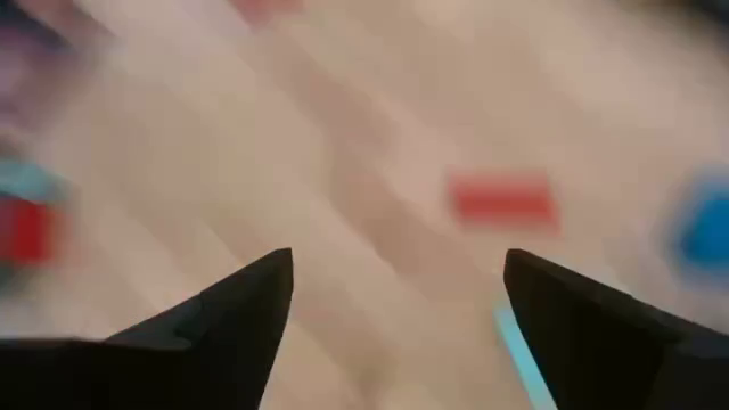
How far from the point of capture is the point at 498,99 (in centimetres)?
30.9

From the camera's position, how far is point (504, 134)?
303 mm

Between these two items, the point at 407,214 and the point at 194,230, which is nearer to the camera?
the point at 407,214

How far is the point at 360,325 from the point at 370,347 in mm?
20

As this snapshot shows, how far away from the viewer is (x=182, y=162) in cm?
37.1

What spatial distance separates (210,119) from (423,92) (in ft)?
0.700

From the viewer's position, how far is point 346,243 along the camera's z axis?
1.047ft

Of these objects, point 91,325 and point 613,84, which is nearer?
point 613,84

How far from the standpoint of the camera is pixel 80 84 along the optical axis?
419 millimetres

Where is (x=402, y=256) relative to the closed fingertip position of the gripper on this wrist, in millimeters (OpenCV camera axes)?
(22, 27, 197)

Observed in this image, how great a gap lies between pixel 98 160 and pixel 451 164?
0.372 meters

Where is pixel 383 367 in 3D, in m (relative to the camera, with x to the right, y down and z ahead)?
(0.016, 0.133, 0.295)

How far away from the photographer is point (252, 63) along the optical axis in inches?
14.57

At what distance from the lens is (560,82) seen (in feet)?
0.981

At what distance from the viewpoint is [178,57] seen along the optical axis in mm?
393

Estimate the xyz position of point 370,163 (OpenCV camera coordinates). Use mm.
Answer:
(7, -34, 326)

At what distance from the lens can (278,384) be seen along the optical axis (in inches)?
12.29

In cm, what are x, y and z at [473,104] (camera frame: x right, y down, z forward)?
(9.4, -8.3, 31.3)

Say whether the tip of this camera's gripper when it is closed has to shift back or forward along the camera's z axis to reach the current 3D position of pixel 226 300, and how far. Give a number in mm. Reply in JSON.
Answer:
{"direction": "back", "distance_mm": 37}

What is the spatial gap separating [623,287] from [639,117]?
0.131 metres

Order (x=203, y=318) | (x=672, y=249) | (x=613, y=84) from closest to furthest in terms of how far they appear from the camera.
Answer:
1. (x=203, y=318)
2. (x=672, y=249)
3. (x=613, y=84)

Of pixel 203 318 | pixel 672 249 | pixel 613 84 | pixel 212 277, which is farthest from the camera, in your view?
pixel 212 277

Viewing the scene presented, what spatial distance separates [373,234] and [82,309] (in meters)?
0.311

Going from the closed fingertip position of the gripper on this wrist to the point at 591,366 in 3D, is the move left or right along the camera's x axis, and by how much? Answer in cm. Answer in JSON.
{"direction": "right", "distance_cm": 3.4}

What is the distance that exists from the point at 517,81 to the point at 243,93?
0.257m

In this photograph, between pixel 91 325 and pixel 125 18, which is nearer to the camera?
pixel 91 325

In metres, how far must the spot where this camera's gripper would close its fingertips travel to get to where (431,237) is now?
0.200
